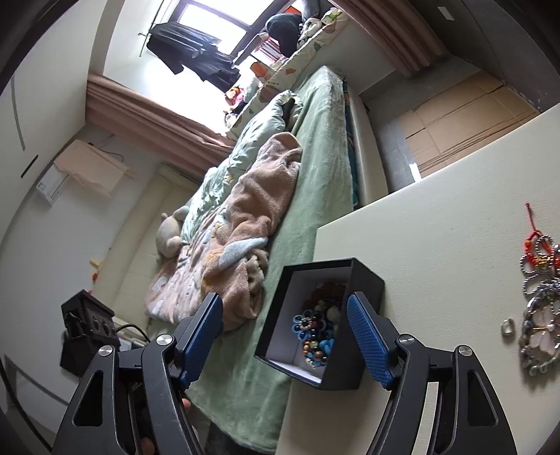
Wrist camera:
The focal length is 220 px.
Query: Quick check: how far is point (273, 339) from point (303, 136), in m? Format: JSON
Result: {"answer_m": 0.615}
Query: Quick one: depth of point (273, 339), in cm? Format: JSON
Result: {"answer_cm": 22.5}
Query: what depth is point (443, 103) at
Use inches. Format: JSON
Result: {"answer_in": 29.3}
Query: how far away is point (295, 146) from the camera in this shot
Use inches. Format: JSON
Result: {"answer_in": 24.2}
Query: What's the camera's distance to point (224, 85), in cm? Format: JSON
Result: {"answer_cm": 179.8}
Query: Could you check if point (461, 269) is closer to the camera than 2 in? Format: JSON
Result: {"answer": false}
